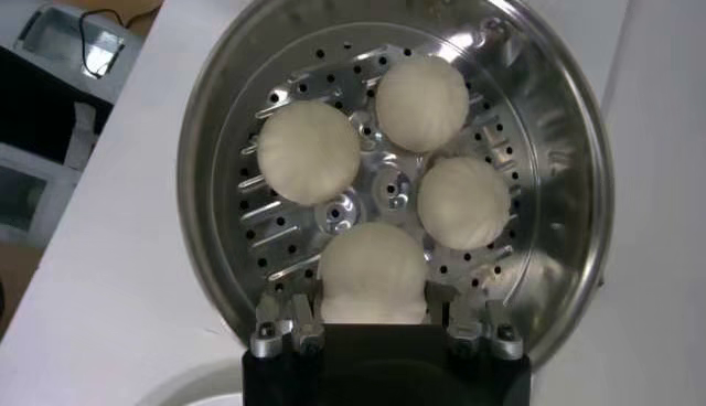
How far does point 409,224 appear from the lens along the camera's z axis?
0.984 feet

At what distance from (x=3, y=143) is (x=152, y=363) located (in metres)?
0.744

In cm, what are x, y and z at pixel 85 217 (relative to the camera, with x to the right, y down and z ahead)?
(-29.1, 1.1, 38.8)

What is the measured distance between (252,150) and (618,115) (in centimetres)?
53.6

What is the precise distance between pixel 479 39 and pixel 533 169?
0.399 ft

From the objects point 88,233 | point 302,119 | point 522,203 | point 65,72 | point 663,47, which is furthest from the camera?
point 65,72

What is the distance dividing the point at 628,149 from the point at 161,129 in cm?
63.2

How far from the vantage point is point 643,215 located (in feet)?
1.751

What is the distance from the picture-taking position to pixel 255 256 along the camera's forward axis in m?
0.273

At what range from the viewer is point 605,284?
51.1 cm

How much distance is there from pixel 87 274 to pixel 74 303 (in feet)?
0.106

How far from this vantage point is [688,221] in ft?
1.807

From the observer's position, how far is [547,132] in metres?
0.307

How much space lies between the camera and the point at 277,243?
10.93 inches

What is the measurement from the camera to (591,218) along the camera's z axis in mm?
269

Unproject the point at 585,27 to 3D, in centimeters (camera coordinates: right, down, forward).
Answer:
(34.4, -27.1, 54.6)

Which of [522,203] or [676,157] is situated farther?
[676,157]

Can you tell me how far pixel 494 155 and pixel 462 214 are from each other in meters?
0.083

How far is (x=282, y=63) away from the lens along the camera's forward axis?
0.938 feet

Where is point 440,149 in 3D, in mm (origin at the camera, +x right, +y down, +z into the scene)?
(71, -49, 312)

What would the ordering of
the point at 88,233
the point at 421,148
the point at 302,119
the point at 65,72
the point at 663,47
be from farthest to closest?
the point at 65,72, the point at 663,47, the point at 88,233, the point at 421,148, the point at 302,119

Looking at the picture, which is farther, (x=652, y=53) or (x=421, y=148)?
(x=652, y=53)

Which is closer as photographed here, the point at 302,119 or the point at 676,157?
the point at 302,119
